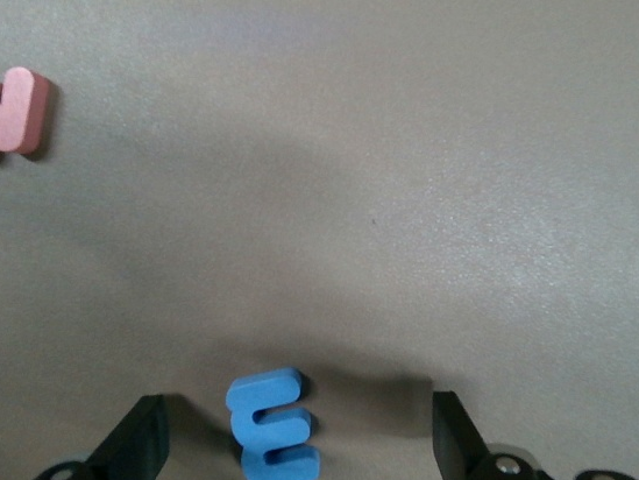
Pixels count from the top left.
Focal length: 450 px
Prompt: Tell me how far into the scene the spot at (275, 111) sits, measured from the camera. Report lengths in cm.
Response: 14.4 centimeters.

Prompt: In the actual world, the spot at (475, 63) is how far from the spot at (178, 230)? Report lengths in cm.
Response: 11.0 centimeters.

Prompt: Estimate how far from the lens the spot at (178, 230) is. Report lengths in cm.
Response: 14.7 centimeters.

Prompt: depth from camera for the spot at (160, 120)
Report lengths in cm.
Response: 14.4 centimeters.

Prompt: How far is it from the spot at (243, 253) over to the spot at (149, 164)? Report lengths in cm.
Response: 4.1 centimeters.

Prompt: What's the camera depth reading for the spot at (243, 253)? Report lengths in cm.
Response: 14.7 centimeters.

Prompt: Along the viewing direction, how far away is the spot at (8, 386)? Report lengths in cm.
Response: 15.1 centimeters.

